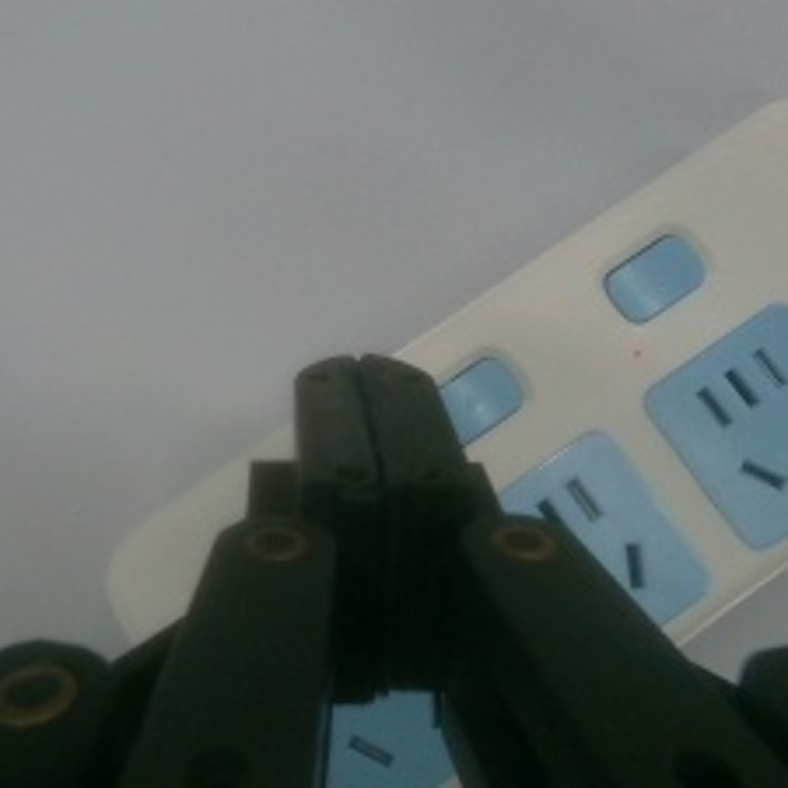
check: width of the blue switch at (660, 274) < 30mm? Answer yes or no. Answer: Yes.
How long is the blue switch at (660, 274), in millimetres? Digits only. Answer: 18
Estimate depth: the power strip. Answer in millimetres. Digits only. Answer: 139
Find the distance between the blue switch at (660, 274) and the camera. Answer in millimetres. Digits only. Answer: 142
